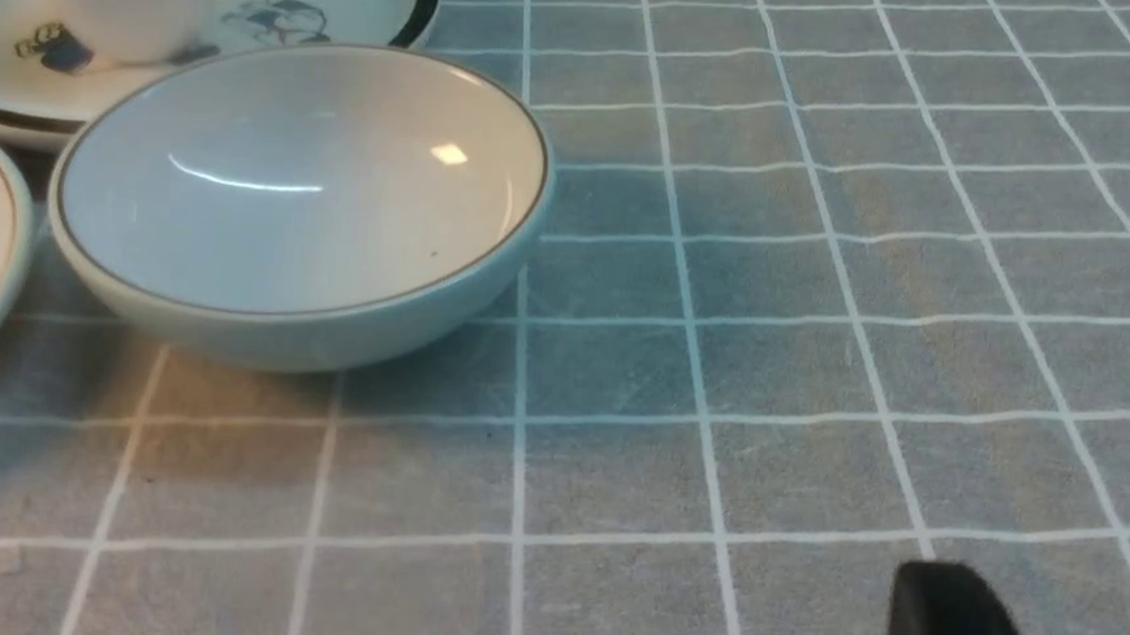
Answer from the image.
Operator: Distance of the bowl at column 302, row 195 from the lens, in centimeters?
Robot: 36.1 centimeters.
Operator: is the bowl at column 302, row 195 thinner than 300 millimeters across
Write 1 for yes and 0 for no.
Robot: 1
